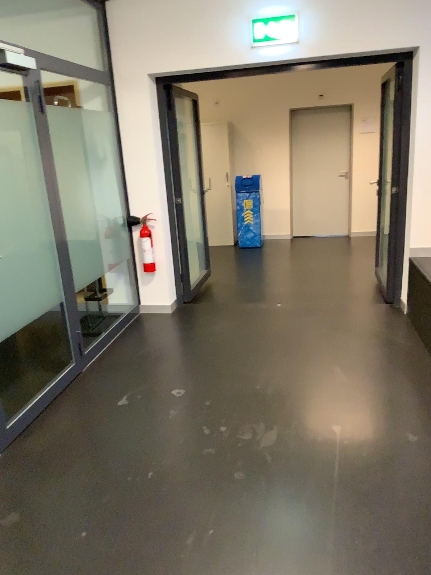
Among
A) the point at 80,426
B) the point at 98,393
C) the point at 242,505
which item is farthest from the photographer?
the point at 98,393

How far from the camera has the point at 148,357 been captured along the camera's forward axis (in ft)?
11.6

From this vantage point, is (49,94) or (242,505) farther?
(49,94)

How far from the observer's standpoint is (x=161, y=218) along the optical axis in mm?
4203

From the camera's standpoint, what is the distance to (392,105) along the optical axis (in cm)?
383

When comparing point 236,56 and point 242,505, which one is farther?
point 236,56

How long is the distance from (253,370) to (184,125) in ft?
9.07

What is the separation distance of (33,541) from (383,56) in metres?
3.81

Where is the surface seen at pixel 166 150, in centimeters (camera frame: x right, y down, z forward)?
(-42, -114, 416)

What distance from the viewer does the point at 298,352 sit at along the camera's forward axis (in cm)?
340

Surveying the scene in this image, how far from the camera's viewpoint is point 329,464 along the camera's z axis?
7.23 feet

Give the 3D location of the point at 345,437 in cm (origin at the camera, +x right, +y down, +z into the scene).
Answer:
(66, 79, 240)

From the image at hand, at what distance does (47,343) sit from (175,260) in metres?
1.34

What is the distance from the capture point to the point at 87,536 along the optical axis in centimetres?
188

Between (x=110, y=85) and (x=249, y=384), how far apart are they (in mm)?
2685

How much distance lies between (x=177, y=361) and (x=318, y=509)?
1664mm

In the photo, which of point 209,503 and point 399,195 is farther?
point 399,195

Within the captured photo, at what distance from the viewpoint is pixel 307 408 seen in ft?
8.79

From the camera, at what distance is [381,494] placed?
78.9 inches

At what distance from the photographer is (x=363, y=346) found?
3424 millimetres

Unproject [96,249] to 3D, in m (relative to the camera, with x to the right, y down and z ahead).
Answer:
(-1.08, -0.29, 4.37)

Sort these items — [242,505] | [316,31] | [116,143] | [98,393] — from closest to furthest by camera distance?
[242,505] → [98,393] → [316,31] → [116,143]

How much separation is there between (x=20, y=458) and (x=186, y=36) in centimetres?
321
